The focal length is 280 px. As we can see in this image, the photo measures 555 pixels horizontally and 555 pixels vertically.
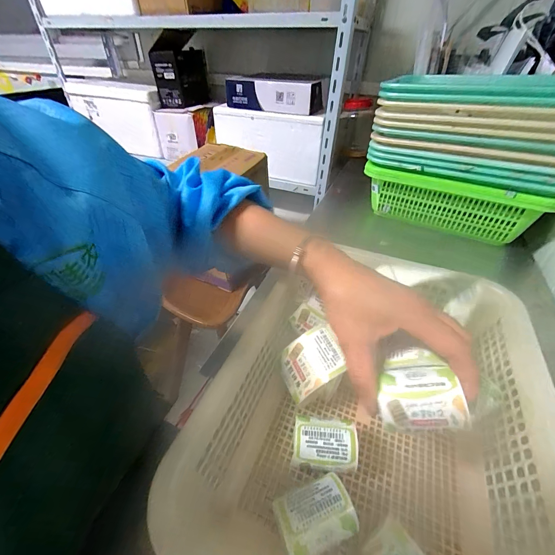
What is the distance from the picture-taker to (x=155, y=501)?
0.180 m

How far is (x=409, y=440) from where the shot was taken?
0.284 meters

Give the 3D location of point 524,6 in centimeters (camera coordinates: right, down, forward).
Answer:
(55.1, -60.4, 61.7)

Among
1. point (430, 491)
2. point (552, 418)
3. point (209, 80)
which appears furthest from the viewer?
point (209, 80)

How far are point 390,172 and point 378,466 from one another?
0.515 meters

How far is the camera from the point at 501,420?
262 millimetres

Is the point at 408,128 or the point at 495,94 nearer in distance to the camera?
the point at 495,94

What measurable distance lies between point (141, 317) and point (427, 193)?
0.569 metres

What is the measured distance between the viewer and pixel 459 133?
0.484 metres

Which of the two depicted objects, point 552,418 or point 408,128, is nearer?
point 552,418

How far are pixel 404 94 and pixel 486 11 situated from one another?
644 mm

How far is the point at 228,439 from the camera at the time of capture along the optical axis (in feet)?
0.815

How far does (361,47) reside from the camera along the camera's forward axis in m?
0.904

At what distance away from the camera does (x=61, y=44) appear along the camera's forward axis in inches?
54.77

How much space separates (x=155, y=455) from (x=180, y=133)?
113.9 cm

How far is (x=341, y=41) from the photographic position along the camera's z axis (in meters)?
0.721

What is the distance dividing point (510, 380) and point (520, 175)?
0.387 m

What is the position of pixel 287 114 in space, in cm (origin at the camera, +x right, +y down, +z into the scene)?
(2.9, -51.7, 87.4)

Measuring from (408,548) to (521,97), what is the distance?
0.589 m

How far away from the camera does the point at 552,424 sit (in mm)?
220

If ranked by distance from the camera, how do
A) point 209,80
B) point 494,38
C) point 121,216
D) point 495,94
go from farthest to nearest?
point 209,80 > point 494,38 > point 495,94 > point 121,216

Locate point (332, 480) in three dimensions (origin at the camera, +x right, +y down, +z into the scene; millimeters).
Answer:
(44, 162, 225)

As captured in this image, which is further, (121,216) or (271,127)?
(271,127)
